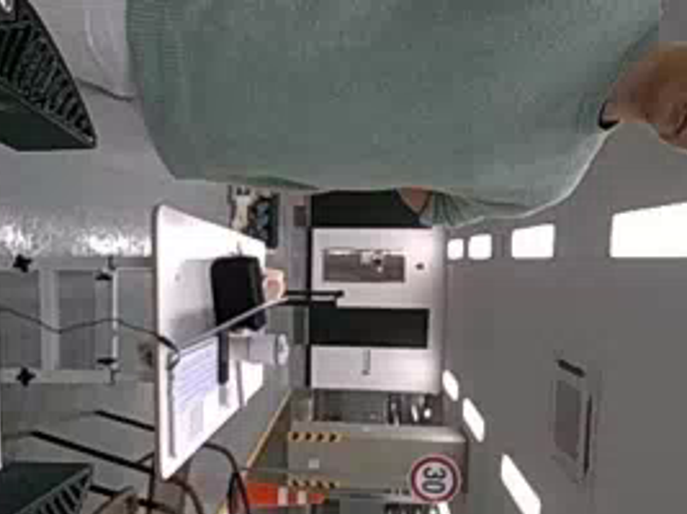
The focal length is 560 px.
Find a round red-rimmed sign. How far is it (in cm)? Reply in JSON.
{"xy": [436, 474], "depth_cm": 486.9}
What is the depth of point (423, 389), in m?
8.66
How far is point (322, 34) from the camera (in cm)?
68.1
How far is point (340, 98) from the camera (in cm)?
72.7
